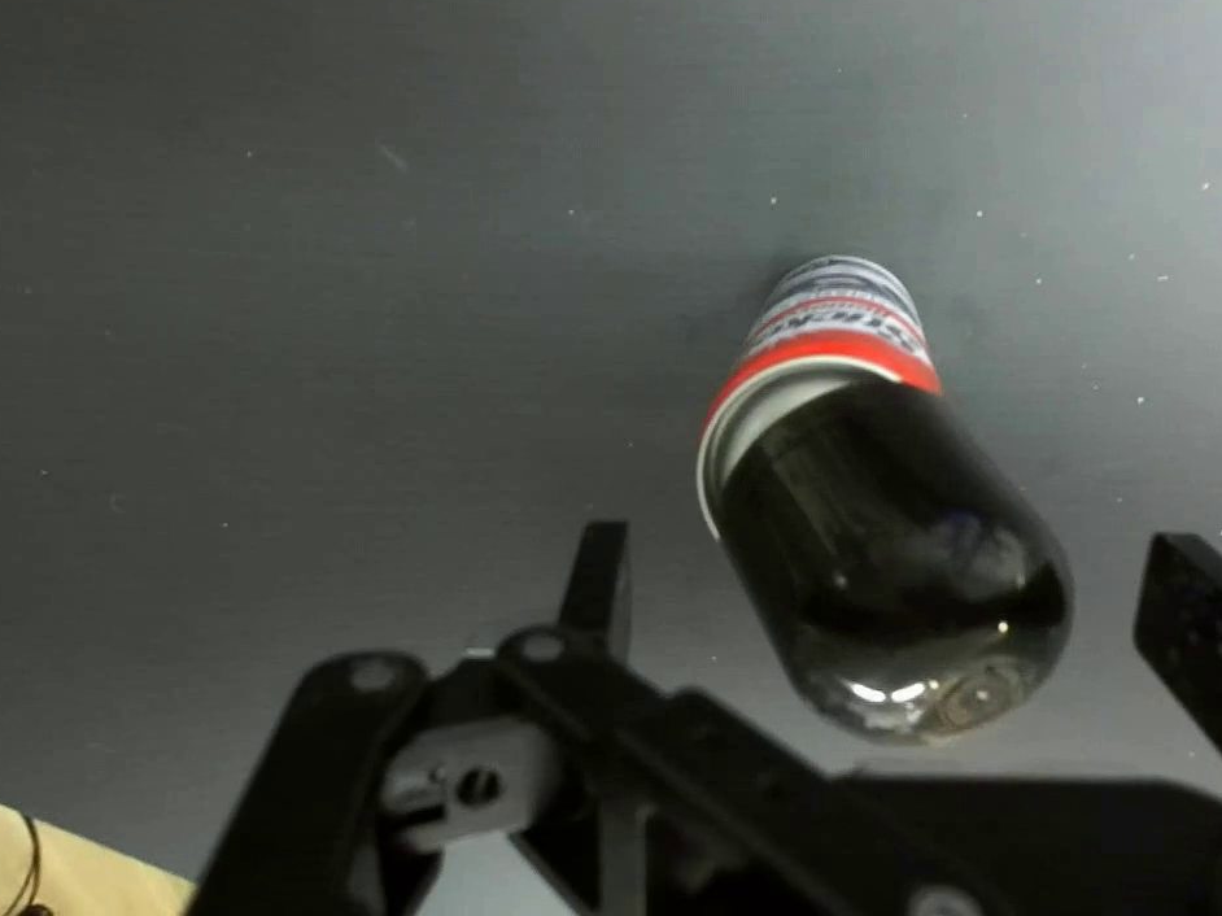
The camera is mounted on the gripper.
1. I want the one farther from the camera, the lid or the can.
the can
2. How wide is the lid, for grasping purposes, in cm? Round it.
5 cm
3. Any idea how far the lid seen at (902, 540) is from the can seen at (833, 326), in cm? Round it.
7 cm
